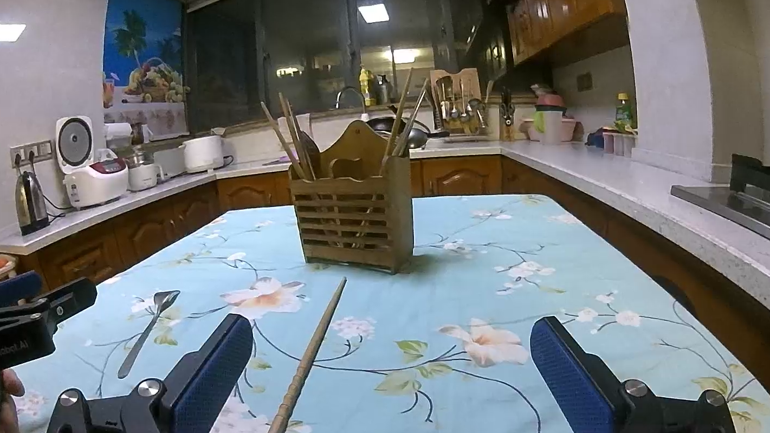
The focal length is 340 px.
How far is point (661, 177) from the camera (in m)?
0.556
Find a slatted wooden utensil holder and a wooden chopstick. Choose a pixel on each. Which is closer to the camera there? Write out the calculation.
Slatted wooden utensil holder: at (354, 221), depth ≈ 40.4 cm
Wooden chopstick: at (281, 421), depth ≈ 18.1 cm
Compare the depths: 18.1 < 40.4
Closer to the camera: wooden chopstick
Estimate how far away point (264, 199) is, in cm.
157.9
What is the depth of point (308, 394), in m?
0.208
